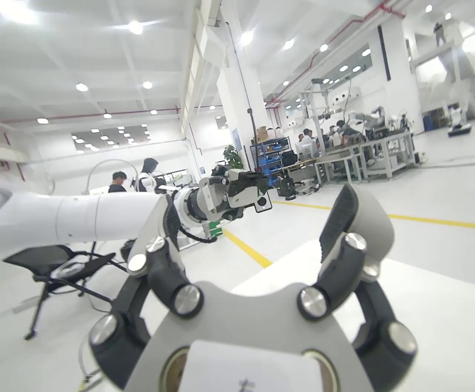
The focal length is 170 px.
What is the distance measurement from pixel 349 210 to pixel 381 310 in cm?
4.0

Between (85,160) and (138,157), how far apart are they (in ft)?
4.257

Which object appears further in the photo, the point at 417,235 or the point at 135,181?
the point at 135,181

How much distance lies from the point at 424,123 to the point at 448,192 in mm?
4119

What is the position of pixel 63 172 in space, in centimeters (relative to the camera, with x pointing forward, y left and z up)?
(460.7, 523.8, 30.8)

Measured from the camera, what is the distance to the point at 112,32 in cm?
325.0

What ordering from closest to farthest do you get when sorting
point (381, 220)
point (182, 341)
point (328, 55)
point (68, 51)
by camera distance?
1. point (182, 341)
2. point (381, 220)
3. point (68, 51)
4. point (328, 55)

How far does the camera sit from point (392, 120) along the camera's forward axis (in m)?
3.507

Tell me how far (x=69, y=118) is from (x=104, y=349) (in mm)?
7218

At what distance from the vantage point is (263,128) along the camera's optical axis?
14.842 ft

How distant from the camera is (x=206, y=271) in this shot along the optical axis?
1.794 metres

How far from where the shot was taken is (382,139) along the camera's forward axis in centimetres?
316.3

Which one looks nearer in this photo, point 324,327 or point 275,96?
point 324,327

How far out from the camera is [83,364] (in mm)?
1098

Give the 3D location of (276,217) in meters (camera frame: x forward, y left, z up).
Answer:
(2.899, -0.423, -0.592)

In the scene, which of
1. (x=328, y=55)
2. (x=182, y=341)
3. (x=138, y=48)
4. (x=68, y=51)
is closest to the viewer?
(x=182, y=341)

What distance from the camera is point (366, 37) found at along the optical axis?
491.9 cm

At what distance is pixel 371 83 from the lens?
16.551ft

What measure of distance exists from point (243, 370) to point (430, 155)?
19.391 feet

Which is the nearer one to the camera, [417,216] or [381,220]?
[381,220]

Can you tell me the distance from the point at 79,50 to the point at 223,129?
13.092 feet

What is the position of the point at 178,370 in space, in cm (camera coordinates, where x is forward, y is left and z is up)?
(4.6, 2.0, -5.2)

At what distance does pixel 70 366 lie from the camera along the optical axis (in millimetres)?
1100
